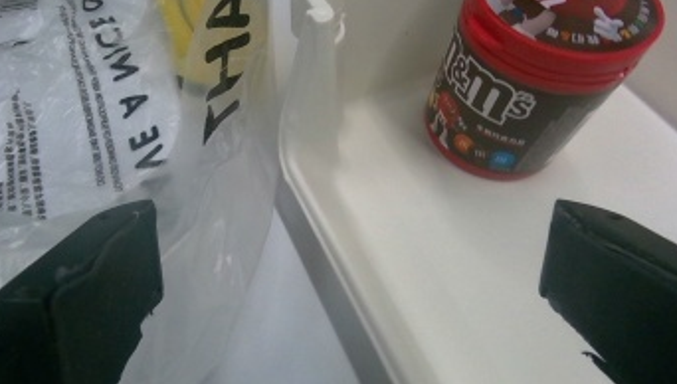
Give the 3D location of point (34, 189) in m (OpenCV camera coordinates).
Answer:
(-0.132, -0.001, 0.179)

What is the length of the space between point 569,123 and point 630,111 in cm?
9.2

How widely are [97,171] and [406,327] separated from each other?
0.15 meters

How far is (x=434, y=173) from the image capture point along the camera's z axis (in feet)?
0.66

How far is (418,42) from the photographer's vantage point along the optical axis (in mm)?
202

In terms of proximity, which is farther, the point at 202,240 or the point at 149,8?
the point at 149,8

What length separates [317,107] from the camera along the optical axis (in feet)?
0.52

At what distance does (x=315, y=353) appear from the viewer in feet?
0.52

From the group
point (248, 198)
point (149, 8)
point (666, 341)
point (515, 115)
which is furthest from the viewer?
point (149, 8)

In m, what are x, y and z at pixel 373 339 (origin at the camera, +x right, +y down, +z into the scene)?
(0.011, 0.047, 0.138)

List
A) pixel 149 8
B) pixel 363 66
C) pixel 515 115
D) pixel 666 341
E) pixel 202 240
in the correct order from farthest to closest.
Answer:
pixel 149 8, pixel 363 66, pixel 515 115, pixel 202 240, pixel 666 341

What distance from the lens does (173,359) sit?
0.12m

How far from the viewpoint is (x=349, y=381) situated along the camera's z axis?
0.504 ft

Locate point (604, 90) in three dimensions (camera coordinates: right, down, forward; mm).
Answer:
(91, -35, 152)

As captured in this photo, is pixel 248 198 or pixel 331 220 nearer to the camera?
pixel 248 198

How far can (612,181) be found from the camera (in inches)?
8.12

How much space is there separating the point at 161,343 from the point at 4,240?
75mm

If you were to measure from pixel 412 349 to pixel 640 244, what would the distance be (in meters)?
0.10

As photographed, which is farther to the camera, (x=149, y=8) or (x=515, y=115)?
(x=149, y=8)

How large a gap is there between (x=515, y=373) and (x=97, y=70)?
235mm

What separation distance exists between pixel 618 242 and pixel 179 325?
4.19 inches

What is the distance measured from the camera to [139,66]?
0.719 feet

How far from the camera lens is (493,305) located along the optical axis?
17.1cm
